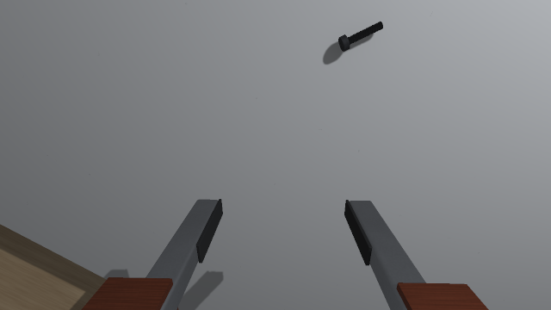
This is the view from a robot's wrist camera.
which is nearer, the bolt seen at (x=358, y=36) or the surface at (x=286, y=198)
the bolt seen at (x=358, y=36)
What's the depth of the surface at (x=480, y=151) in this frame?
8.6 inches
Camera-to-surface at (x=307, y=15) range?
7.2 inches
